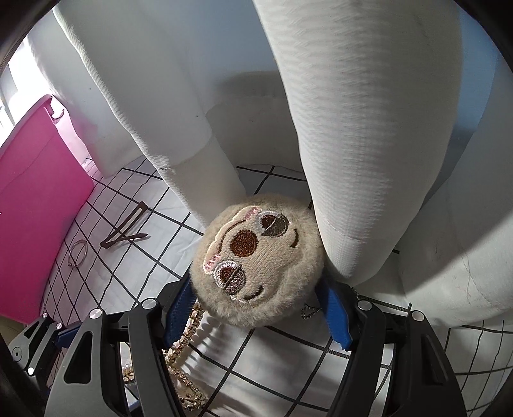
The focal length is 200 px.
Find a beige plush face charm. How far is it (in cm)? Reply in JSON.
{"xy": [253, 260], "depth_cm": 9.0}
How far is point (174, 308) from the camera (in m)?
0.07
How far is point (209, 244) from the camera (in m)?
0.10
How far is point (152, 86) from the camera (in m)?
0.06
